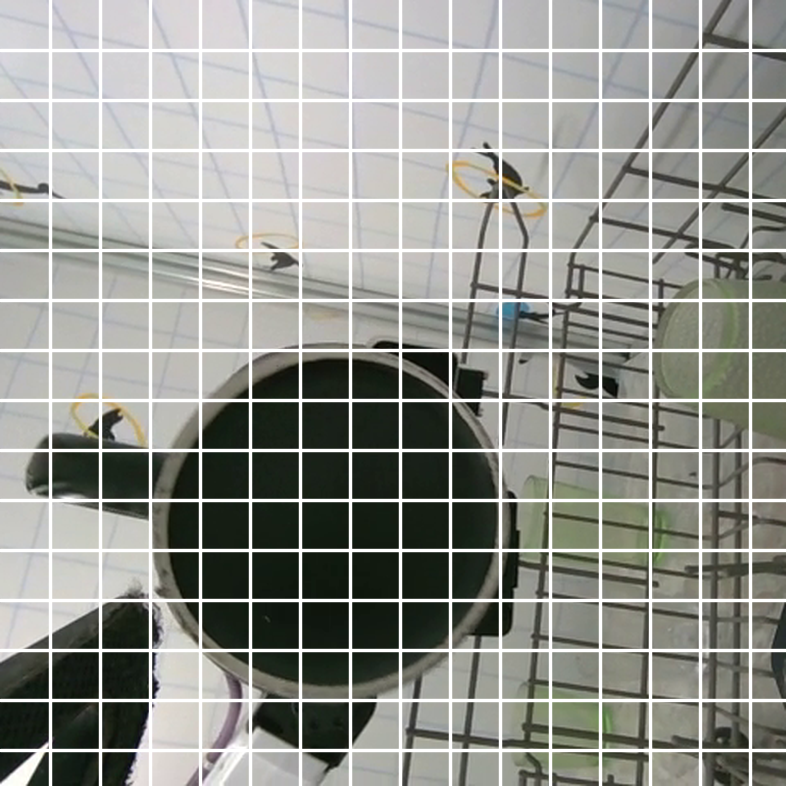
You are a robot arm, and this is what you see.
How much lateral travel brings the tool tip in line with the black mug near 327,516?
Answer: left 0.030 m
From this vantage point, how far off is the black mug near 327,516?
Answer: 0.148 m
